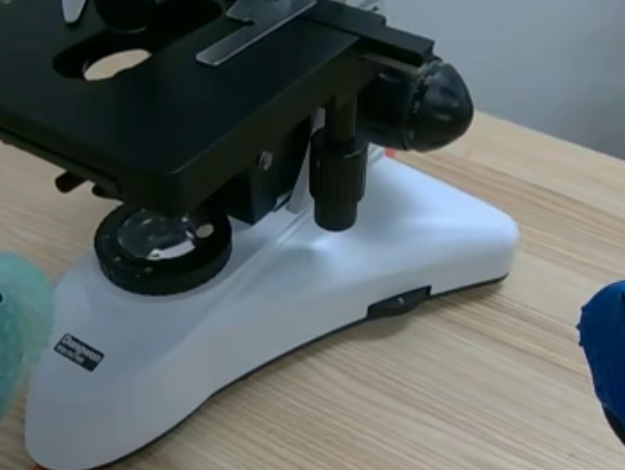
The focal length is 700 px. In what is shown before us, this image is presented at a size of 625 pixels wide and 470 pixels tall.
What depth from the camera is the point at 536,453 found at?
1.155 ft

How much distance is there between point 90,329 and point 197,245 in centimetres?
6.3

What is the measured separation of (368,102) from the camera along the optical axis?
1.106ft

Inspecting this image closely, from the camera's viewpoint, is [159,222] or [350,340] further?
[350,340]

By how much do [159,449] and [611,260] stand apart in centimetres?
31.9

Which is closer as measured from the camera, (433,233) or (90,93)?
(90,93)

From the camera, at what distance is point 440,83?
33.7cm

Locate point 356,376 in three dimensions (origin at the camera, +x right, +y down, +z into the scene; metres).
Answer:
(0.025, 0.080, 0.389)

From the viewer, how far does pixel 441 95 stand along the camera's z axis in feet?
1.105

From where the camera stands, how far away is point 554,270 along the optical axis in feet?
1.500

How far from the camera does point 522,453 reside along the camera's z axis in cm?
35.2

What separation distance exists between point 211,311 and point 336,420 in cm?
9.2

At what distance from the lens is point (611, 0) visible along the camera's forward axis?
132.1cm

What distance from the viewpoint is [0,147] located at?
54.5 centimetres

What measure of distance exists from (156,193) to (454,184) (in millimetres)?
346

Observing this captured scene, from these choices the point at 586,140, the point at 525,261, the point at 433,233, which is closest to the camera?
the point at 433,233

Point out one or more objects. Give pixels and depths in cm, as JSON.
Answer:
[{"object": "microscope", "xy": [233, 168], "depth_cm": 23.9}]

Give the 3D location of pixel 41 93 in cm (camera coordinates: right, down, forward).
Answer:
(-9.1, -4.7, 24.8)
